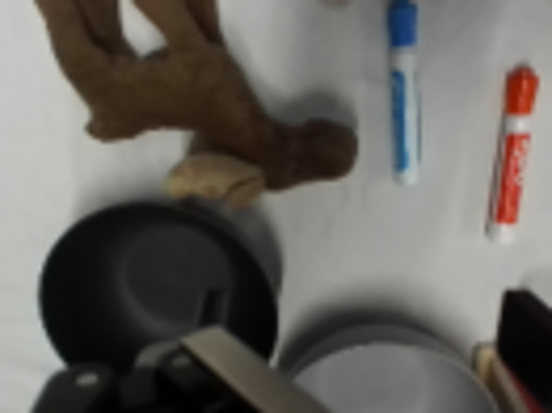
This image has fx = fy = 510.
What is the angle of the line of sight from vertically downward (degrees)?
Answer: 20
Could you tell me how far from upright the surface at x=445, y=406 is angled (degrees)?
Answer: 58
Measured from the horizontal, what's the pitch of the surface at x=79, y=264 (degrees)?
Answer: 63
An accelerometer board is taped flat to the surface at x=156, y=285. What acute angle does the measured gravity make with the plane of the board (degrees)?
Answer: 89
